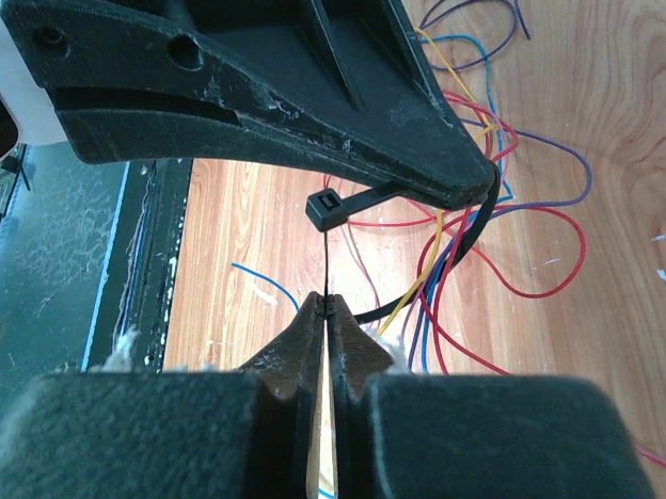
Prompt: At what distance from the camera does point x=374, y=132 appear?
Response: 4.0 inches

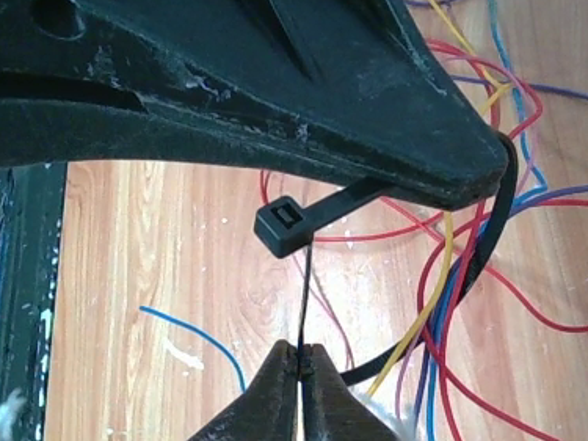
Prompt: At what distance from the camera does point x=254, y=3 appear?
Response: 4.7 inches

